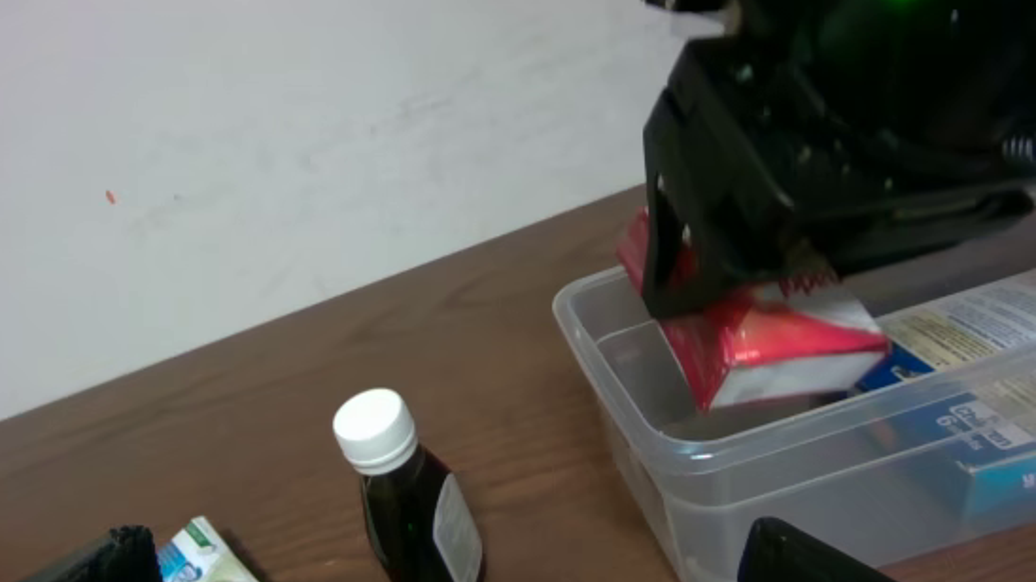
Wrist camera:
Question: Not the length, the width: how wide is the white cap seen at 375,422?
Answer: 2.9 cm

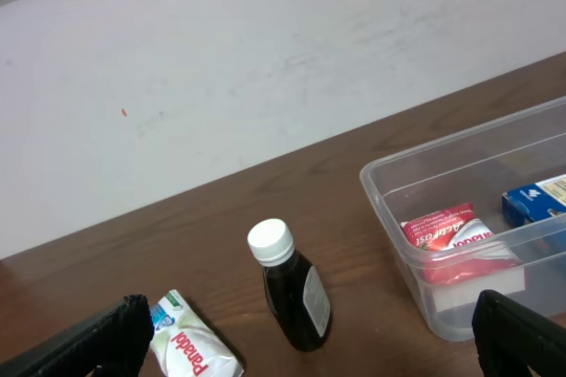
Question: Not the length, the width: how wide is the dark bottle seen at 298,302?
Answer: 4.4 cm

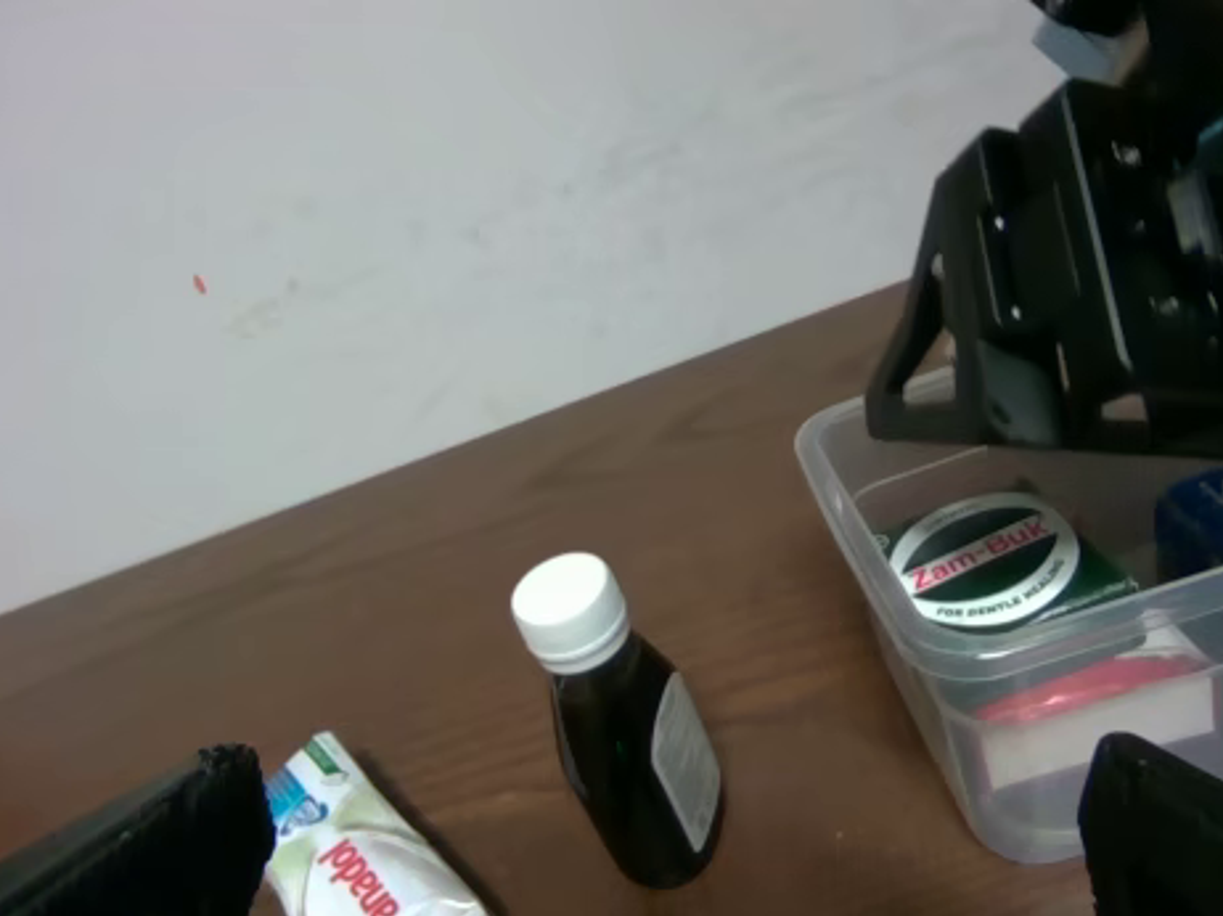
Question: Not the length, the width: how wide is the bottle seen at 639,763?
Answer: 4.3 cm

